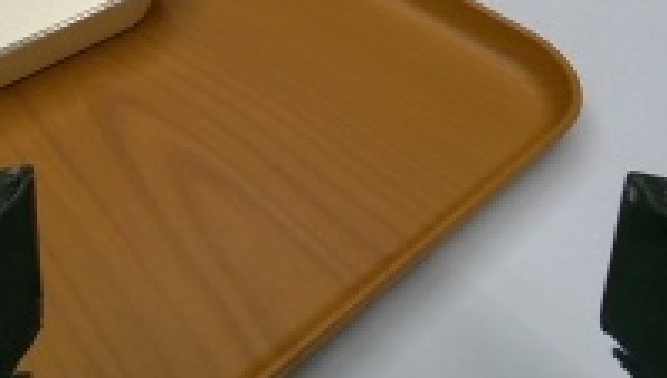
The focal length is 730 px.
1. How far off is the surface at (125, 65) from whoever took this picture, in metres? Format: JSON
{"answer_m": 0.239}
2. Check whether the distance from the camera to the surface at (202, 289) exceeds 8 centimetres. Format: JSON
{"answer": true}
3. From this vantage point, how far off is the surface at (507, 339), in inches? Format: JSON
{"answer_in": 7.5}
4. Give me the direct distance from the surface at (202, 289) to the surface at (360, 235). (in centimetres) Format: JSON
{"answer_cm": 4.6}
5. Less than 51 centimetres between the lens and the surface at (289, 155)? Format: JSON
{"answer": true}
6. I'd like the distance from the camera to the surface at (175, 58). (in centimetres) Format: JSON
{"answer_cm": 24.3}
